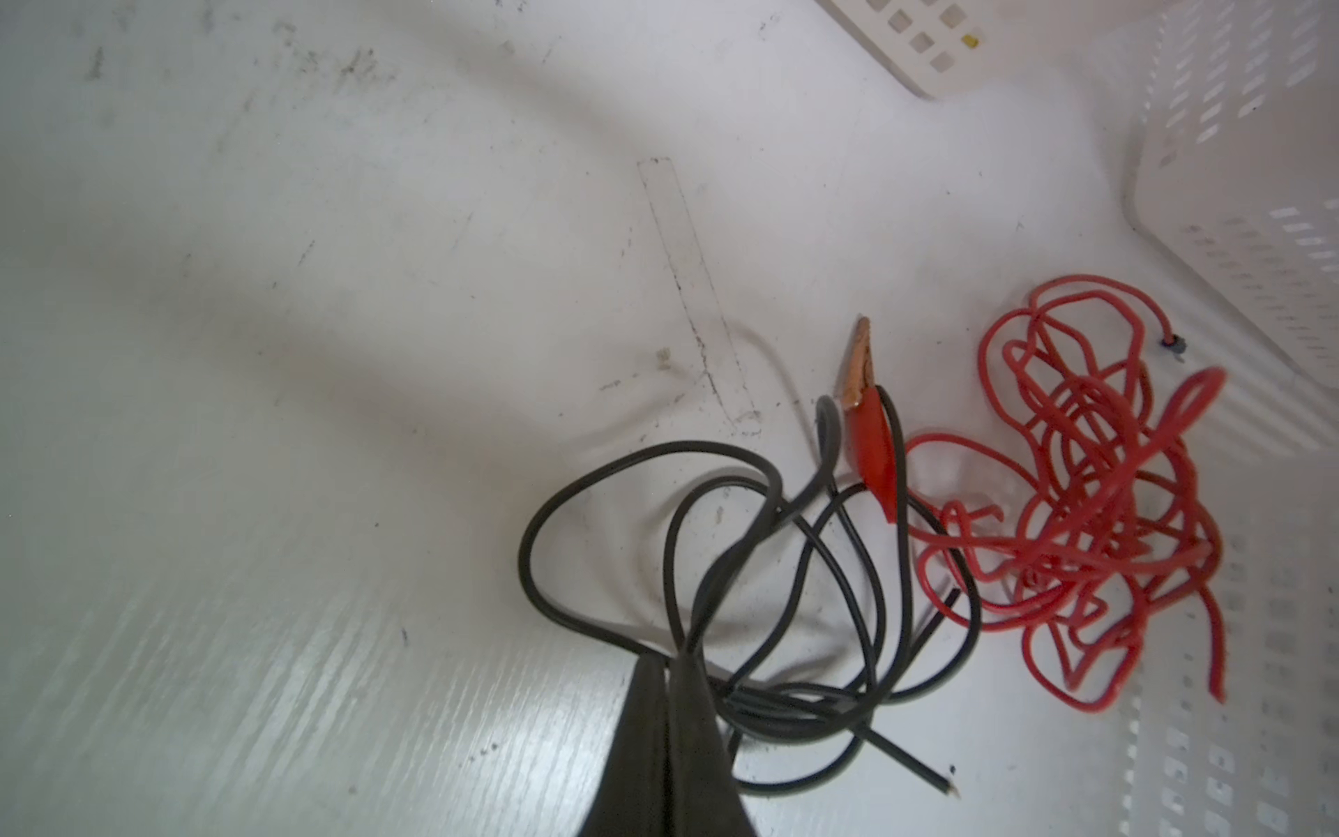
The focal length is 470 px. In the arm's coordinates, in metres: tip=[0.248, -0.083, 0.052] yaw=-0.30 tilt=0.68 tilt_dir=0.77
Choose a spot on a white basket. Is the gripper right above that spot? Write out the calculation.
White basket: at (946, 44)
Going straight down, the gripper lands at: (609, 625)
Error right in the picture ≈ 0.107 m
Error up in the picture ≈ 0.178 m
Picture right, in the arm's axes = (cos(yaw), sin(yaw)) = (cos(-0.30), sin(-0.30)) = (0.955, -0.296)
Picture up, in the arm's axes = (-sin(yaw), cos(yaw)) = (0.296, 0.955)
Move = error right × picture right + error up × picture up = 0.107 × (0.955, -0.296) + 0.178 × (0.296, 0.955) = (0.155, 0.138) m
Goal = tip + move = (0.248, -0.083) + (0.155, 0.138) = (0.403, 0.055) m
Distance to move = √(0.155² + 0.138²) = 0.208 m
Lined up (within 0.02 m)? 0.208 ≥ 0.02, so no
